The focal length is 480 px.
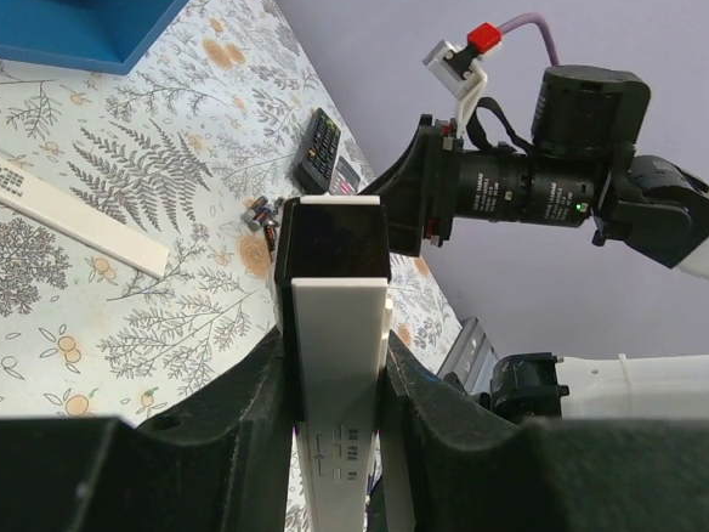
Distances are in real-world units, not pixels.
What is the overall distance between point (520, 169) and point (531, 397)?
0.238 metres

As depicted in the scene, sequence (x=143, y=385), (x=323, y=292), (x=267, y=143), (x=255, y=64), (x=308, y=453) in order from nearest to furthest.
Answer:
(x=323, y=292) → (x=308, y=453) → (x=143, y=385) → (x=267, y=143) → (x=255, y=64)

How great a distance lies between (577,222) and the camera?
379mm

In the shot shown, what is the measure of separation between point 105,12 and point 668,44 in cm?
65.1

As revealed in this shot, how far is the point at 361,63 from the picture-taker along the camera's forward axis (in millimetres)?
781

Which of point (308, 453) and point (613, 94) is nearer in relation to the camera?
point (308, 453)

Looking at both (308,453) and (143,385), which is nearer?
(308,453)

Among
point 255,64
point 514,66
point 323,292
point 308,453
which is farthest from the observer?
point 514,66

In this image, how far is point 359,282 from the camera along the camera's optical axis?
0.294 feet

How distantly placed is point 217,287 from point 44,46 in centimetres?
21.2

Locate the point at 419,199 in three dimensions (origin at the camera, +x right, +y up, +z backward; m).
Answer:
(0.050, 0.051, -0.370)

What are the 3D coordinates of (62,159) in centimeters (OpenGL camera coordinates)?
(-20.0, 7.3, -32.0)

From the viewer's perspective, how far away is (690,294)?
0.687 metres

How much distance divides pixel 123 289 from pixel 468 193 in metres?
0.260

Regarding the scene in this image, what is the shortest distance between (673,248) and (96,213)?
0.419 meters

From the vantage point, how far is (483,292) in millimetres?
804

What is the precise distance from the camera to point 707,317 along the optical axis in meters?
0.687

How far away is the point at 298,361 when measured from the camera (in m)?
0.105

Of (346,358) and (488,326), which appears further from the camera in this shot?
(488,326)

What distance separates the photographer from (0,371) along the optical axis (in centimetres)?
23.5

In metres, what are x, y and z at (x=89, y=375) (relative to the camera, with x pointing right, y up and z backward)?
(-0.154, -0.064, -0.269)

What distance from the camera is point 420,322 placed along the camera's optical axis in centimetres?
65.9

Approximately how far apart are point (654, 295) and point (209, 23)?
71.2 centimetres
